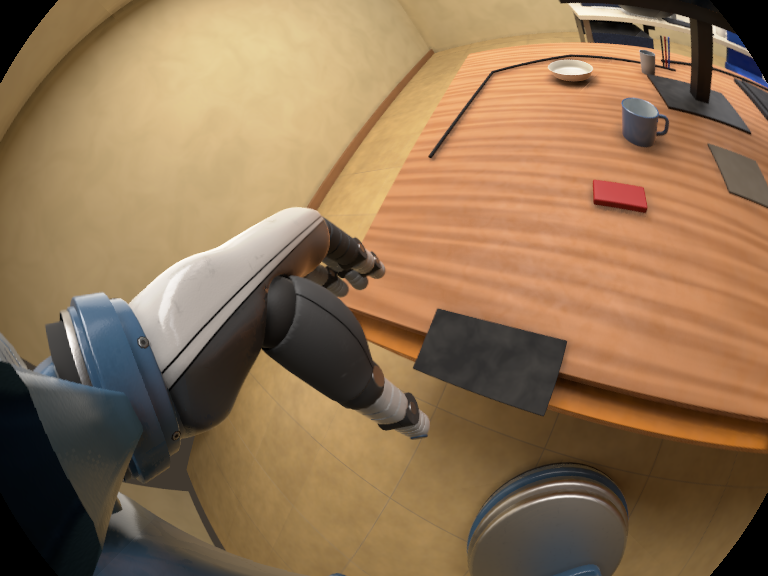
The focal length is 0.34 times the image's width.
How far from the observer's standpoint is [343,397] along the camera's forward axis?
123mm

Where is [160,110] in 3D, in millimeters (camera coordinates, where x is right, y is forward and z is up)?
(-1705, 1139, 1354)

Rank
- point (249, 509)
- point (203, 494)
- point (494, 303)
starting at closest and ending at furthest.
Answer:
1. point (494, 303)
2. point (249, 509)
3. point (203, 494)

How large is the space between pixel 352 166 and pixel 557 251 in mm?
2508

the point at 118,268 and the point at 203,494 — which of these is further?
the point at 203,494

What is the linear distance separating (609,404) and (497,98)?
0.93 metres

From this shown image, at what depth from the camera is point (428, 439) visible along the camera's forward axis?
1.03 meters

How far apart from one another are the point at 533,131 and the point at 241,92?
7.672 ft

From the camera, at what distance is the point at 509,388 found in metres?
0.35

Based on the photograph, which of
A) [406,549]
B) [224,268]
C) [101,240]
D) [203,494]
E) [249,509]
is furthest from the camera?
[203,494]

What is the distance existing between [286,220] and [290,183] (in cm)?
245.4

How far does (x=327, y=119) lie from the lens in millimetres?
2341

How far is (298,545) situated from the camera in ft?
3.32

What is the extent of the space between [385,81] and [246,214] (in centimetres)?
261.4

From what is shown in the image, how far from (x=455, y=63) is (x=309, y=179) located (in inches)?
109.47

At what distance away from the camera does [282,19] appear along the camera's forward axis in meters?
1.52

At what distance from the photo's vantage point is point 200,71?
1.24m

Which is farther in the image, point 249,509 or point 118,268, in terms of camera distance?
point 249,509

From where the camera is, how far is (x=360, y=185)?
88.01 inches

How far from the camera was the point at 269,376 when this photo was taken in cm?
178.3

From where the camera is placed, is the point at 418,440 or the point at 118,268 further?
the point at 118,268

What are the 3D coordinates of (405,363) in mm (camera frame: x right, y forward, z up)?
(107, 1269, -377)

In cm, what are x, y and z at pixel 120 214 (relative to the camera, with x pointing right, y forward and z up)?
(-189.6, 114.6, 52.9)
